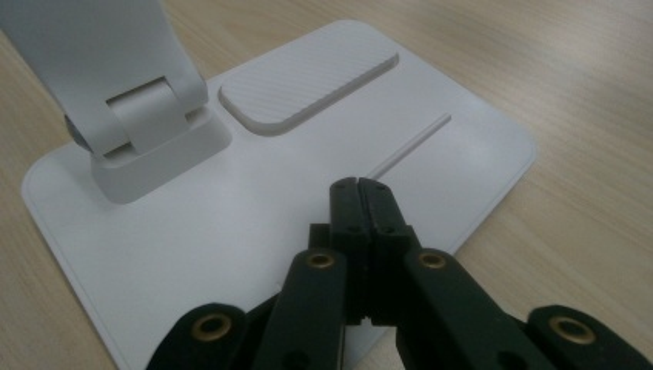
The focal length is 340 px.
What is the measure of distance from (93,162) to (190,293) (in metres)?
0.05

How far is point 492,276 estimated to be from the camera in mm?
122

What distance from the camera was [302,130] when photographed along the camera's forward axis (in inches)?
5.34

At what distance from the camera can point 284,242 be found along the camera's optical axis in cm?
11.0

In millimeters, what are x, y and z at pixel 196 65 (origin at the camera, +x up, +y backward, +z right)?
(65, -182, -71)

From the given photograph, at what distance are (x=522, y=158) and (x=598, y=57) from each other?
140 millimetres

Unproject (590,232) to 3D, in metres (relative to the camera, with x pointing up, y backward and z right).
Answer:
(-0.019, -0.137, 0.109)

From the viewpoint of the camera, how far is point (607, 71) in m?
0.21

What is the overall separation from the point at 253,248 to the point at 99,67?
6.8 cm

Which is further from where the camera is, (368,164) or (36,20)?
(368,164)

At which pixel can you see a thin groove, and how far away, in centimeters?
(408, 144), 13.6 centimeters

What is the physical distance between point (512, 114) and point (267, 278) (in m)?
0.15

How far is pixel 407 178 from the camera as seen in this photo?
0.13 m

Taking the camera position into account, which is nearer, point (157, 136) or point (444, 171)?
point (157, 136)

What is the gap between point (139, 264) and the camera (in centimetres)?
10.2

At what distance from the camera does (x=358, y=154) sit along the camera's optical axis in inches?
5.17

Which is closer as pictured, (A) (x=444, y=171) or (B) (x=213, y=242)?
(B) (x=213, y=242)

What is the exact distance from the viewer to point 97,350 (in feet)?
0.33
